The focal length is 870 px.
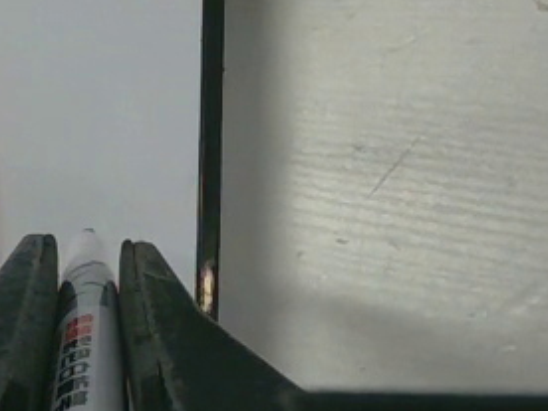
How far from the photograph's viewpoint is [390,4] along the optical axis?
242 mm

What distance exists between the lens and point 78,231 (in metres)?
0.211

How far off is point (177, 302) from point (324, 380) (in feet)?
0.446

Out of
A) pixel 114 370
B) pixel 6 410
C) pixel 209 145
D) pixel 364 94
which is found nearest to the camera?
pixel 6 410

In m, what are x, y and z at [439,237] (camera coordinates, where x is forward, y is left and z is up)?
(0.235, -0.041, -0.008)

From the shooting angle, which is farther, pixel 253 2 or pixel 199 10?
pixel 253 2

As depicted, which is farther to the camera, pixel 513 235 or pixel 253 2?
pixel 253 2

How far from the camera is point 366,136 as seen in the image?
0.241 m

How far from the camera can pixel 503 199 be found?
231mm

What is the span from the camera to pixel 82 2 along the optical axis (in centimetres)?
21.6

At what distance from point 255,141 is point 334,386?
0.070 m

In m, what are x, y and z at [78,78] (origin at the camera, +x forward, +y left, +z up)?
(0.215, 0.050, 0.032)

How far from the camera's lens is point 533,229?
0.229m

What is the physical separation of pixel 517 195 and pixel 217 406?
0.166 m

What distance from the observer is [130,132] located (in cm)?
21.7

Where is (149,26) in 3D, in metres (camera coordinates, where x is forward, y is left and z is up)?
(0.221, 0.032, 0.046)

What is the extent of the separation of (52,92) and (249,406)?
0.151 m

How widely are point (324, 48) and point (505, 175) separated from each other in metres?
0.058

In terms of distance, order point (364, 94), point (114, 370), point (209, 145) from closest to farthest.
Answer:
point (114, 370)
point (209, 145)
point (364, 94)

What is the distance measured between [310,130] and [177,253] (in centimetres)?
5.5

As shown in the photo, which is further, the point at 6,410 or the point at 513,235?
the point at 513,235

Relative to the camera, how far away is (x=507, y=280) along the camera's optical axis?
229 millimetres

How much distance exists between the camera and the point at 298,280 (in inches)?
9.55
